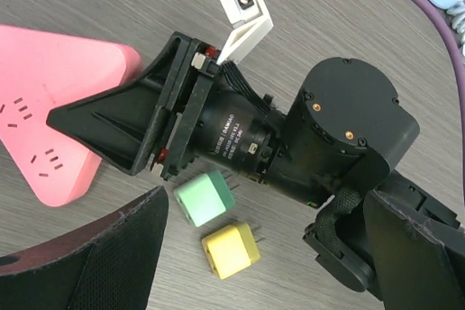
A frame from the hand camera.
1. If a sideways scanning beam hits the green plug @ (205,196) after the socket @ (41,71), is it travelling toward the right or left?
Right.
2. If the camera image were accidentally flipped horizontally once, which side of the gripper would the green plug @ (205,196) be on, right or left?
Right.
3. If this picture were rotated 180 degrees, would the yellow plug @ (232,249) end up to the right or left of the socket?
Left.
